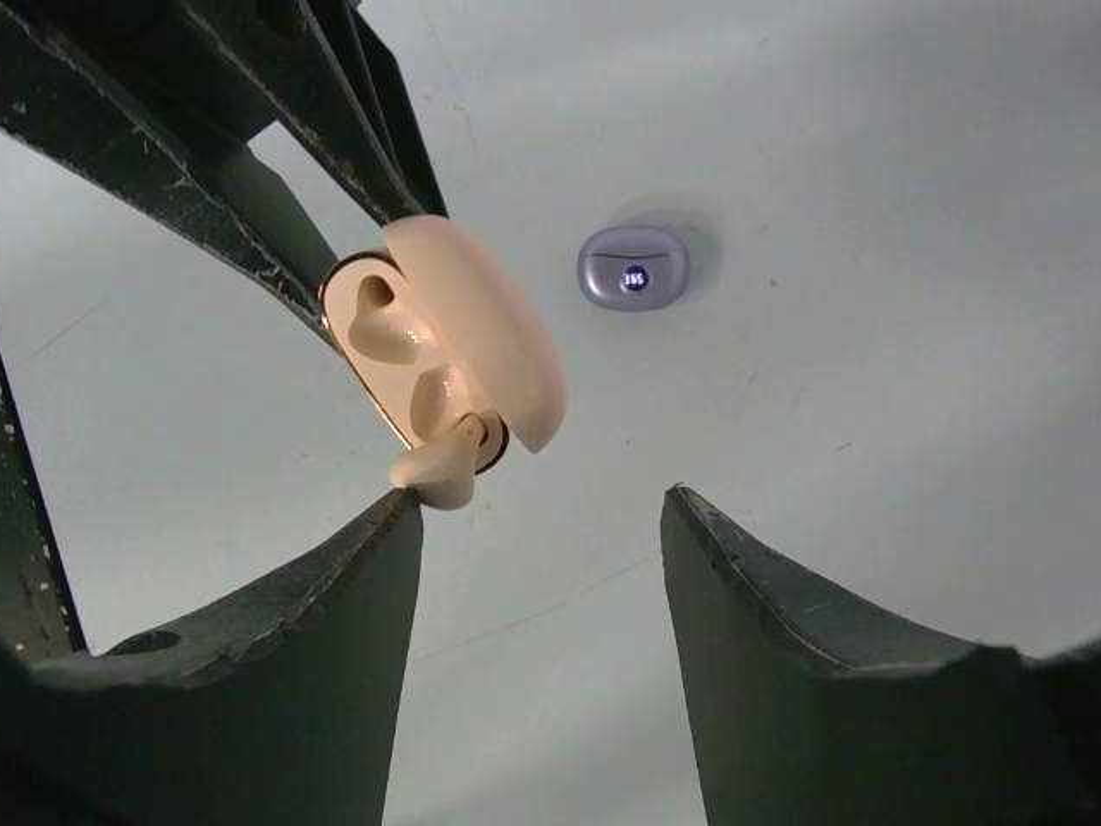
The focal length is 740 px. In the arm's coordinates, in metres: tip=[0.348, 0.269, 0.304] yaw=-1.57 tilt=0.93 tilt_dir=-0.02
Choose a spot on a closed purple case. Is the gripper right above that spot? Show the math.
Closed purple case: pixel (633, 271)
Where the gripper would land: (533, 467)
Gap right in the picture ≈ 0.055 m
Gap up in the picture ≈ 0.110 m
Picture right, in the arm's axes = (cos(yaw), sin(yaw)) = (cos(-1.57), sin(-1.57)) = (0.001, -1.000)
Picture up, in the arm's axes = (-sin(yaw), cos(yaw)) = (1.000, 0.001)
Move = gap right * picture right + gap up * picture up = 0.055 * (0.001, -1.000) + 0.110 * (1.000, 0.001) = (0.110, -0.055) m
New position = tip + move = (0.348, 0.269) + (0.110, -0.055) = (0.458, 0.214) m
Distance to move = sqrt(0.110^2 + (-0.055)^2) = 0.123 m
Lined up (within 0.02 m)? 0.123 >= 0.02, so no
